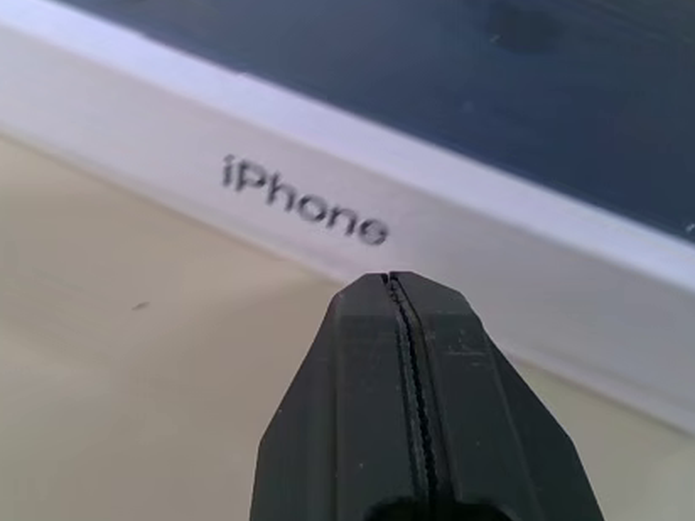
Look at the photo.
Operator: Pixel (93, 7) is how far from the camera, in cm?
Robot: 10.3 centimetres
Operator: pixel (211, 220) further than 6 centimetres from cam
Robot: yes
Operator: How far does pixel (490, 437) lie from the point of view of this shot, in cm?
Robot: 6.3 centimetres
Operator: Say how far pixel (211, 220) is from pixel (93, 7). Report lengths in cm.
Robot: 4.0 centimetres
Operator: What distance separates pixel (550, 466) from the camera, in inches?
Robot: 2.5 inches
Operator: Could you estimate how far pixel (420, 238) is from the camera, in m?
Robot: 0.098 metres
